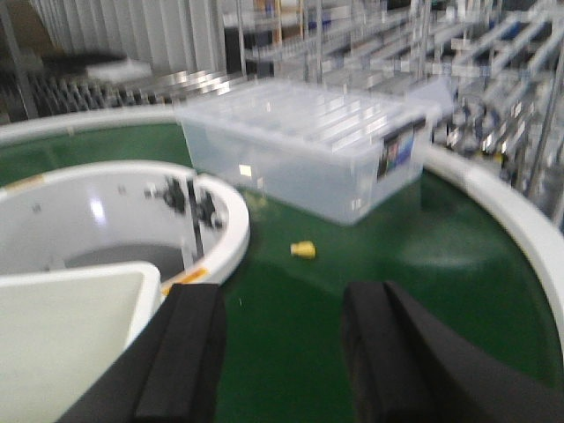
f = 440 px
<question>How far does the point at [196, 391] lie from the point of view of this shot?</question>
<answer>8.5 centimetres</answer>
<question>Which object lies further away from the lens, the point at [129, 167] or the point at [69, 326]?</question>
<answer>the point at [129, 167]</answer>
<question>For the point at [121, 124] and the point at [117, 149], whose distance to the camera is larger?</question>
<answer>the point at [121, 124]</answer>
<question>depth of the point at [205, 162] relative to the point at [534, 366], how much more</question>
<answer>61.1 centimetres</answer>
